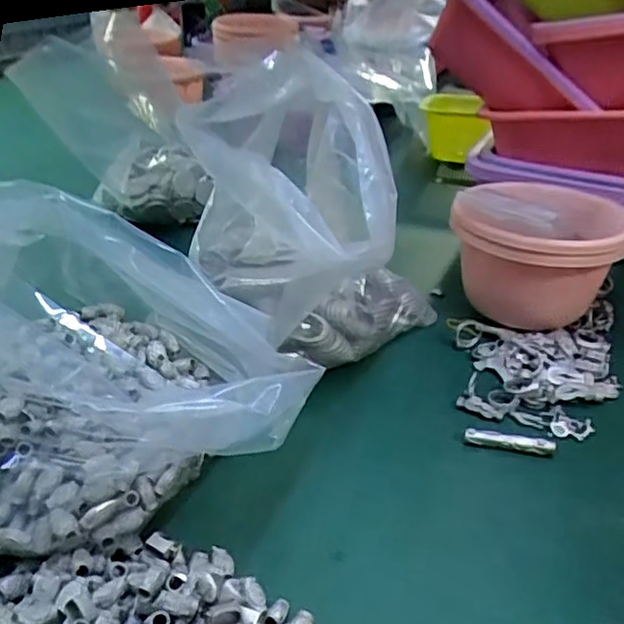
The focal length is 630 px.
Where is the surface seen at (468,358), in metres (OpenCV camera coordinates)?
(0.131, 0.039, 0.530)

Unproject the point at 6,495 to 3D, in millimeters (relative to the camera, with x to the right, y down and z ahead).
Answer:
(-172, 103, 355)

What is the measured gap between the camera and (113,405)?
15.03 inches

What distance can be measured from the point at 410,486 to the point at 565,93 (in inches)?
14.98

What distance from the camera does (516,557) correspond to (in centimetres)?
36.7

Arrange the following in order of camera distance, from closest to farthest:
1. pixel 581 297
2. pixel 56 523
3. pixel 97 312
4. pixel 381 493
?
pixel 56 523, pixel 381 493, pixel 97 312, pixel 581 297

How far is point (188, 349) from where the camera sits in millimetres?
430

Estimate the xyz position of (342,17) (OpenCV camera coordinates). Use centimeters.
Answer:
(6.8, -66.1, 141.9)

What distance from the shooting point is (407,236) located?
70.0cm

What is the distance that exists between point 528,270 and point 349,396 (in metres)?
0.17

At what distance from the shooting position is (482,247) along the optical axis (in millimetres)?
512

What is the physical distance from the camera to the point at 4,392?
381 millimetres

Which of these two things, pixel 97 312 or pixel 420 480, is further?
pixel 97 312

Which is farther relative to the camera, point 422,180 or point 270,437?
point 422,180

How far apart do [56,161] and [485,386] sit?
50.0cm

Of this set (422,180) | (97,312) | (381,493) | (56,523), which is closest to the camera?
(56,523)

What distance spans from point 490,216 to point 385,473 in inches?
8.59

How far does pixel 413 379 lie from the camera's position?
520mm

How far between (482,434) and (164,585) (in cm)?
23.9

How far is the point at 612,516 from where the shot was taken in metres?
0.39

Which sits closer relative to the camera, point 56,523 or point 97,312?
point 56,523

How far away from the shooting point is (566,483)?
413 mm

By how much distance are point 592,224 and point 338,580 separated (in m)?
0.39
